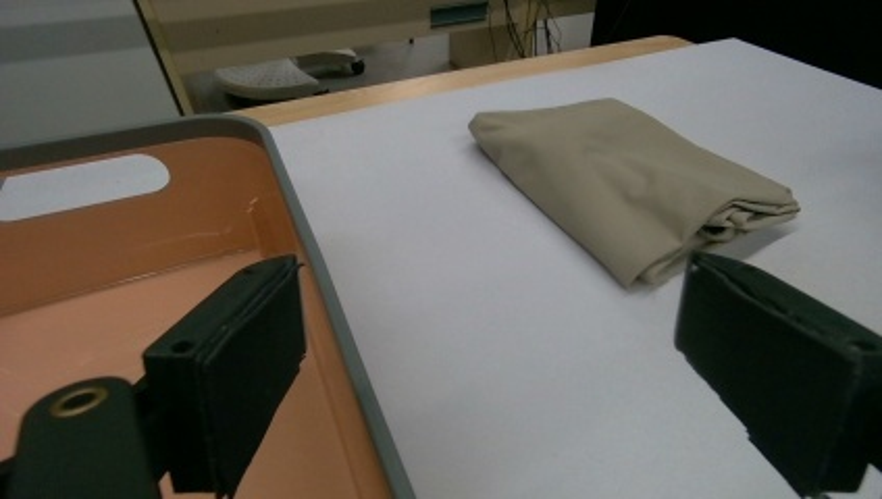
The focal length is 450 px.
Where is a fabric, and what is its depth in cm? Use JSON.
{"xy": [643, 196], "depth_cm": 28.0}
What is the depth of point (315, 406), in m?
0.207
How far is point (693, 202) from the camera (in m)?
0.264
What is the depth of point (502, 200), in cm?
32.7
